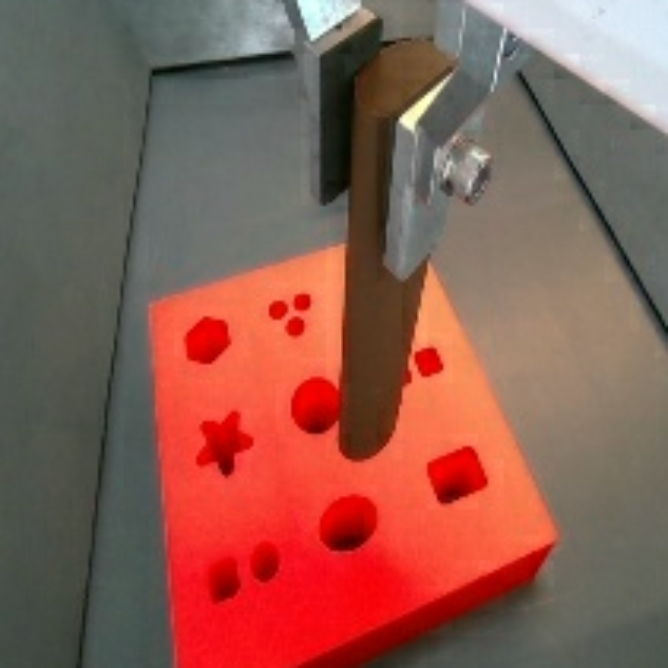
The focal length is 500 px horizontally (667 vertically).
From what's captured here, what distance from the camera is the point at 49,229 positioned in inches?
16.85

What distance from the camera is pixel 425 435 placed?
13.35 inches

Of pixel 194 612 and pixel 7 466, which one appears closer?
pixel 194 612

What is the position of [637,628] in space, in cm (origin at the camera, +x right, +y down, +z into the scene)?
(19.9, 14.5, 32.4)

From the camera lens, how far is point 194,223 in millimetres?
522

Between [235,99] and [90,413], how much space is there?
375 mm

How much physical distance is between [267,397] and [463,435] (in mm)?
138

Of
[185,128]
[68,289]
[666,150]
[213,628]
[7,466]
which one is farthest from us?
[185,128]

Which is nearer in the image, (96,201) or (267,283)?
(267,283)

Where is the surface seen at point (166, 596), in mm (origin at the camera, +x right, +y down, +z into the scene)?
(-113, 133, 339)

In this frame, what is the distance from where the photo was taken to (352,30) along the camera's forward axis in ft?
0.42

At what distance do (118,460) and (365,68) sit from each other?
0.33m

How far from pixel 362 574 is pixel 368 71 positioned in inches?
8.95

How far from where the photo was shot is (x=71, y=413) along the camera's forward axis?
0.38 metres

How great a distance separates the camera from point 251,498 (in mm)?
319

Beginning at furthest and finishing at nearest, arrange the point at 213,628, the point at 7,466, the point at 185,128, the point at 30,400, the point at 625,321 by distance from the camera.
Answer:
the point at 185,128 > the point at 625,321 > the point at 30,400 > the point at 7,466 > the point at 213,628

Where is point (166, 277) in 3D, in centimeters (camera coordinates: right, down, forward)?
(-16.3, -4.2, 48.3)

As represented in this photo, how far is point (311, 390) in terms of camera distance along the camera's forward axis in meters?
0.37

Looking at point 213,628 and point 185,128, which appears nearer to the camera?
point 213,628

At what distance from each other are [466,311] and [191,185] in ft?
1.04

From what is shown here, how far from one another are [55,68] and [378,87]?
0.52 meters

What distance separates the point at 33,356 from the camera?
14.62 inches

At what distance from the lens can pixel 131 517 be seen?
36.6 cm
